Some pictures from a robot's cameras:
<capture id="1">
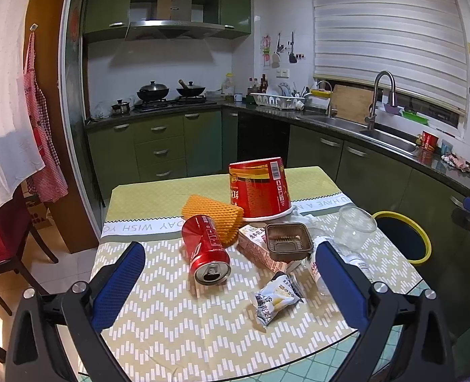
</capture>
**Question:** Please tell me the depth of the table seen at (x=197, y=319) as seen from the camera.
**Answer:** approximately 24.3 cm

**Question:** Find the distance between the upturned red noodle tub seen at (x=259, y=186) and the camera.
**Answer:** approximately 36.9 cm

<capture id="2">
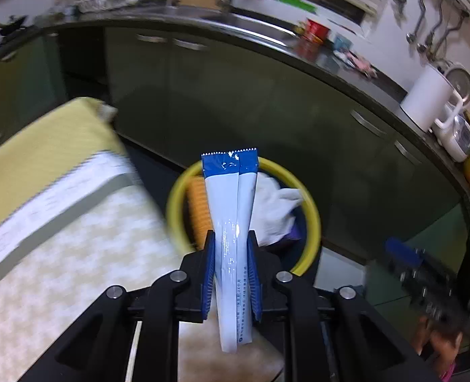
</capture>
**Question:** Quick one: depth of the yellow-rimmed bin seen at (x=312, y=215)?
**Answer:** approximately 32.8 cm

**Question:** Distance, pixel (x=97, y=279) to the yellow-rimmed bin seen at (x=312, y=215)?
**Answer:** approximately 32.0 cm

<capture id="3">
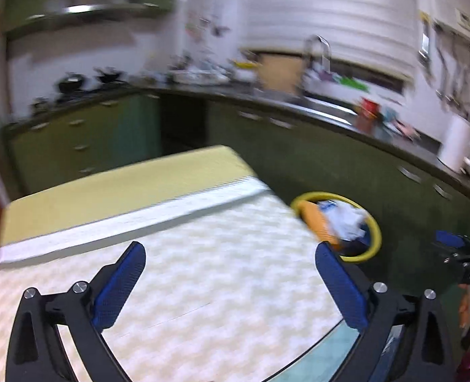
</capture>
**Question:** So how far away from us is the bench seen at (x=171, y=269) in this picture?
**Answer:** approximately 27.1 cm

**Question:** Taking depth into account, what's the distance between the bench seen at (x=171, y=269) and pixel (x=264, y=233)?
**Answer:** approximately 16.4 cm

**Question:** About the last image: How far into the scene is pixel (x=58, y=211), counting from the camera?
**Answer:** approximately 32.3 cm

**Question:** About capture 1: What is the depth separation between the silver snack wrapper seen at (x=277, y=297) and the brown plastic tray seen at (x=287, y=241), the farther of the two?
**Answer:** approximately 8.4 cm

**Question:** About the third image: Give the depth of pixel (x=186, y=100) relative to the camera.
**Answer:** approximately 125.6 cm

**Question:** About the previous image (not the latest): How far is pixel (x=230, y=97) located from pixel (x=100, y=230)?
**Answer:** approximately 61.5 cm

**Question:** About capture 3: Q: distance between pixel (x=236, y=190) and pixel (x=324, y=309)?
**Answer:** approximately 29.1 cm

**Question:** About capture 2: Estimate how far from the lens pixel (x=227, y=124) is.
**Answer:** approximately 76.5 cm

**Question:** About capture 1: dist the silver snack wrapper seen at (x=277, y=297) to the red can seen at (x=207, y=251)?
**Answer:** approximately 11.5 cm

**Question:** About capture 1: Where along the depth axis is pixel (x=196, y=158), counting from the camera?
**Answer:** approximately 199.5 cm

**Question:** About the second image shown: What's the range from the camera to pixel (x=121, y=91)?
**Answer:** approximately 84.1 cm

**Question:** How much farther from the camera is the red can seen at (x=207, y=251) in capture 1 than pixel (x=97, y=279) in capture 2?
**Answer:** 11.5 cm

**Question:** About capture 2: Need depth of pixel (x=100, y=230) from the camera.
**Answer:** approximately 19.3 cm

